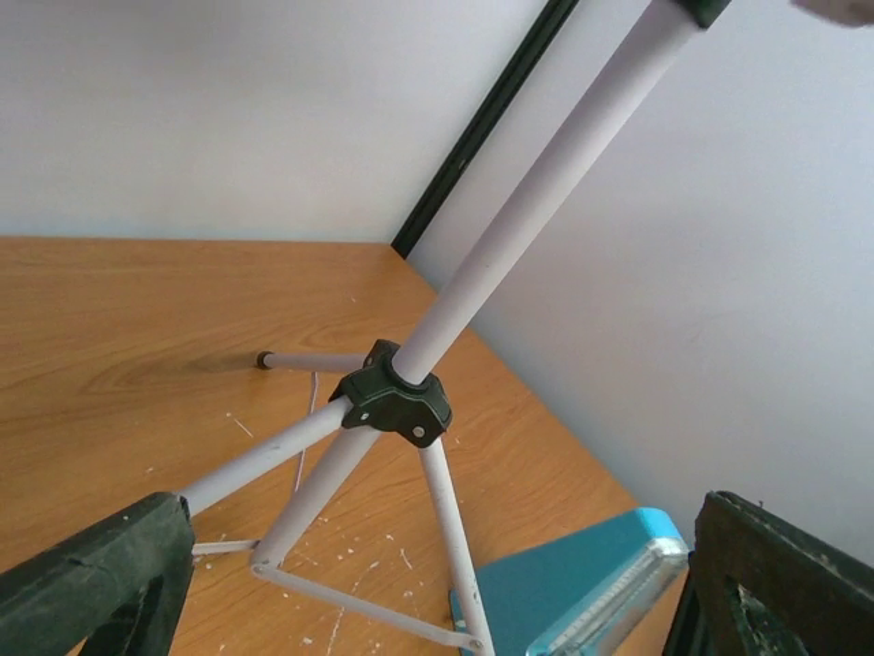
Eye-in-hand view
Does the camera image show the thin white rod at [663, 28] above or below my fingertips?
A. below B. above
B
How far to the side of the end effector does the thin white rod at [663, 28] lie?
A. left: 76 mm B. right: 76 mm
B
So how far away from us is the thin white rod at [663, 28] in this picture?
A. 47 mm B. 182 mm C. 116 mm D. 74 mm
B
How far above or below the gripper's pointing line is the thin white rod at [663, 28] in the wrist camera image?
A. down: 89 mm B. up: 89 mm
B
